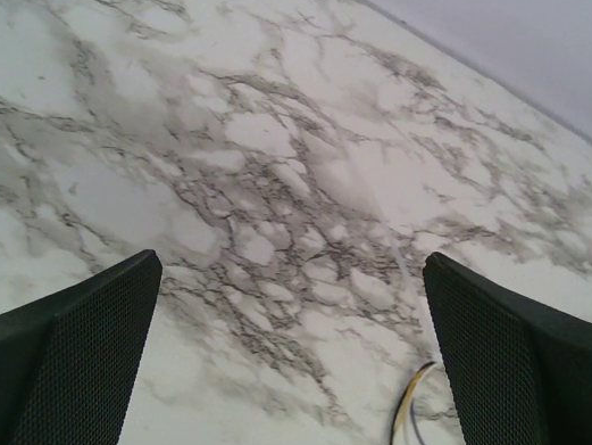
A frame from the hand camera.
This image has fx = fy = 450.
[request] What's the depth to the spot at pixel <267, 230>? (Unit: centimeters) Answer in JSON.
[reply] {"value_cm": 31.1}
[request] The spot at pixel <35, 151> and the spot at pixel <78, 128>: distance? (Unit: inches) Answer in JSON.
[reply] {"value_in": 1.2}
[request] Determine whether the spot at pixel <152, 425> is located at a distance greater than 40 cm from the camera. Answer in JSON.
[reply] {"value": false}
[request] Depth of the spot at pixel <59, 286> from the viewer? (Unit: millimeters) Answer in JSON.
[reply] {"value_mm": 243}
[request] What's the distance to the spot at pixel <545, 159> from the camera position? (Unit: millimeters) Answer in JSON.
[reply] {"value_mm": 502}
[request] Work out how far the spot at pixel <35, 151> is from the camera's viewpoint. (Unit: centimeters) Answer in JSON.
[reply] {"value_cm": 26.7}
